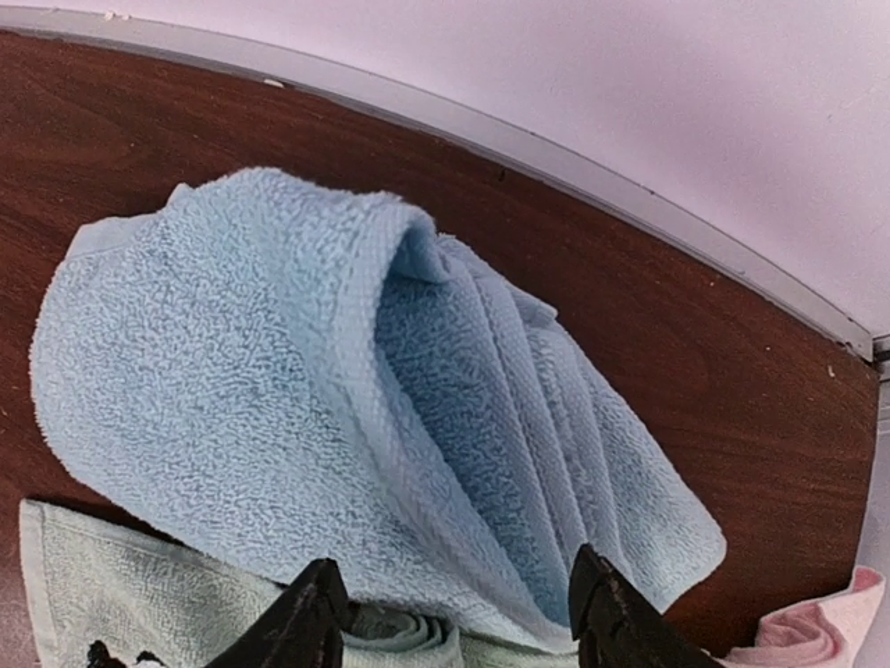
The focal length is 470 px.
Along its own axes, the gripper should go toward the towel near (288, 375) by 3.8 cm to the left and 3.8 cm up.
The gripper's remaining advance to be level with the towel near (288, 375) is 2.6 cm.
